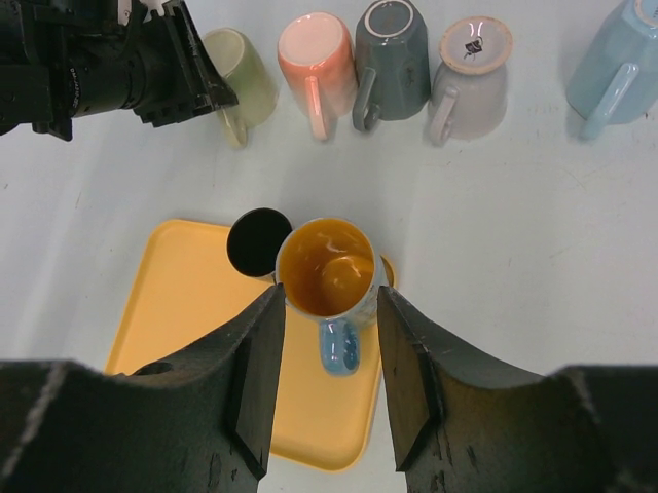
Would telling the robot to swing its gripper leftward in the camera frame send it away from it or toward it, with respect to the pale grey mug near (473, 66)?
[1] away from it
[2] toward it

1

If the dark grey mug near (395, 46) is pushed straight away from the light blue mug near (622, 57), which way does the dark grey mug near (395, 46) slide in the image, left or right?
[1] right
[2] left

2

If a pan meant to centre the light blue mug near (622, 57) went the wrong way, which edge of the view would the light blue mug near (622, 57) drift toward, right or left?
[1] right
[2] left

1

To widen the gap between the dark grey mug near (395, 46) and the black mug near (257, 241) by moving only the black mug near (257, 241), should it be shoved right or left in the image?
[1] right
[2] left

2

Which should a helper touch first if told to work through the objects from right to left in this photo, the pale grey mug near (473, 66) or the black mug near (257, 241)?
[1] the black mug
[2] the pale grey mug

2

